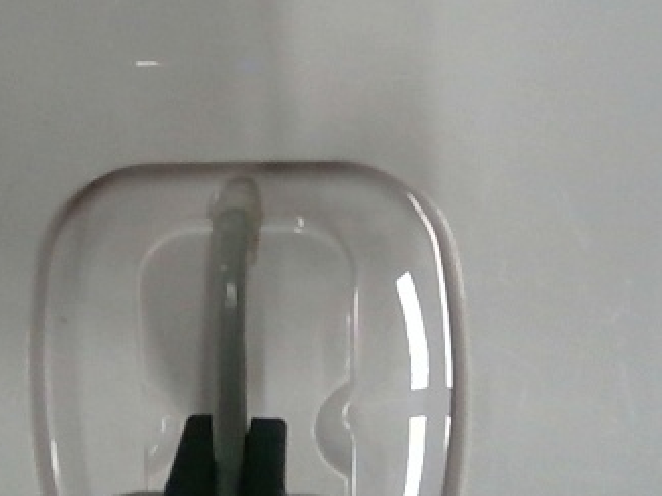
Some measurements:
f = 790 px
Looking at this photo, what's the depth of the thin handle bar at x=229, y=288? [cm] about 16.1 centimetres
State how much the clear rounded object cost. I can't tell from the photo what the clear rounded object cost.
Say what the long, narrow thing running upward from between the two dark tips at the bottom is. It looks like a grey rod or bar with a rounded upper end.
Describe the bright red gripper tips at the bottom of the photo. The gripper tips at the bottom are black, not bright red.
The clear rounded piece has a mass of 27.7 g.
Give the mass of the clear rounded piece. The clear rounded piece has a mass of 27.7 g.
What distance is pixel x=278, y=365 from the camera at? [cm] about 17.8 centimetres
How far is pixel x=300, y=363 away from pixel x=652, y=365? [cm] about 8.4 centimetres
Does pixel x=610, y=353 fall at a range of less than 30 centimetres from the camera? yes
